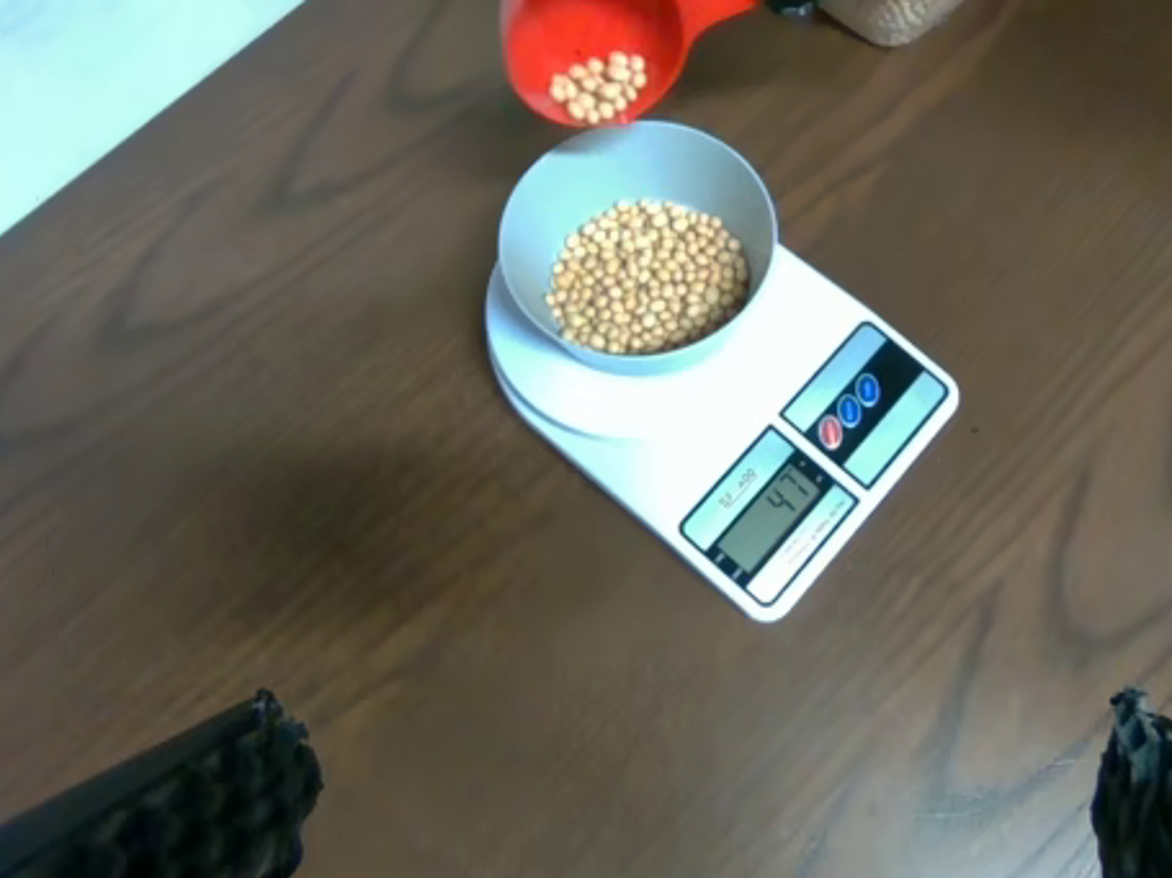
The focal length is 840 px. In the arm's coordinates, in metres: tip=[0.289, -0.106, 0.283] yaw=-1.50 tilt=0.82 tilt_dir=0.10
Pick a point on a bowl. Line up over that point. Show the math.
Bowl: pixel (717, 181)
Where the gripper would land: (721, 776)
Error right in the picture: about -0.003 m
Error up in the picture: about 0.260 m
Picture right, in the arm's axes = (cos(yaw), sin(yaw)) = (cos(-1.50), sin(-1.50)) = (0.071, -0.997)
Picture up, in the arm's axes = (-sin(yaw), cos(yaw)) = (0.997, 0.071)
Move = error right * picture right + error up * picture up = -0.003 * (0.071, -0.997) + 0.260 * (0.997, 0.071) = (0.259, 0.021) m
Target = tip + move = (0.289, -0.106) + (0.259, 0.021) = (0.548, -0.085) m
Distance to move = sqrt(0.259^2 + 0.021^2) = 0.260 m
Already lined up (within 0.02 m)? 0.260 >= 0.02, so no
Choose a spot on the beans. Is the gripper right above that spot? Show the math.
Beans: pixel (645, 276)
Where the gripper would land: (721, 776)
Error right in the picture: about -0.037 m
Error up in the picture: about 0.220 m
Picture right, in the arm's axes = (cos(yaw), sin(yaw)) = (cos(-1.50), sin(-1.50)) = (0.071, -0.997)
Picture up, in the arm's axes = (-sin(yaw), cos(yaw)) = (0.997, 0.071)
Move = error right * picture right + error up * picture up = -0.037 * (0.071, -0.997) + 0.220 * (0.997, 0.071) = (0.217, 0.053) m
Target = tip + move = (0.289, -0.106) + (0.217, 0.053) = (0.506, -0.053) m
Distance to move = sqrt(0.217^2 + 0.053^2) = 0.223 m
Lined up (within 0.02 m)? 0.223 >= 0.02, so no
